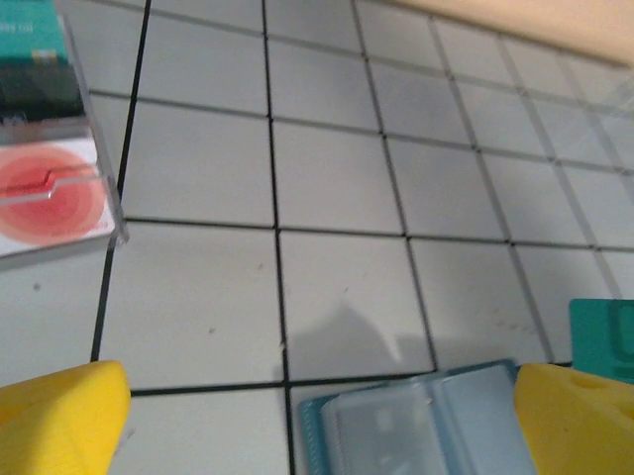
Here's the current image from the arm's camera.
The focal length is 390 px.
required lateral move for the teal credit card at (32, 39) - left
the teal credit card at (32, 39) forward offset from the jaw tips along the gripper's pointing direction - 0.153 meters
